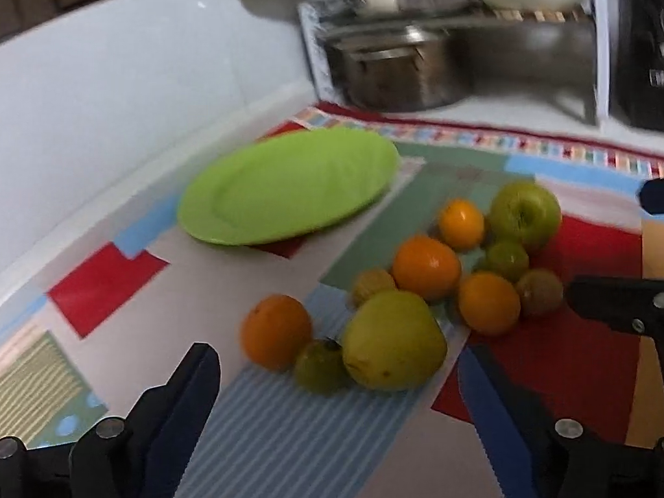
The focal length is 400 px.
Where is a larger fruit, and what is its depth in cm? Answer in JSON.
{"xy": [395, 347], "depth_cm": 17.0}
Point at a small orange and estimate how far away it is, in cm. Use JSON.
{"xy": [276, 329], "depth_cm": 20.2}
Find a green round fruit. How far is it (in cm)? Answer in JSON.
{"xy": [319, 370], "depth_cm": 18.7}
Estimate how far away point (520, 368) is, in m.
0.183
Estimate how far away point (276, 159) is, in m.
0.440
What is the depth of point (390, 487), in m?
0.150
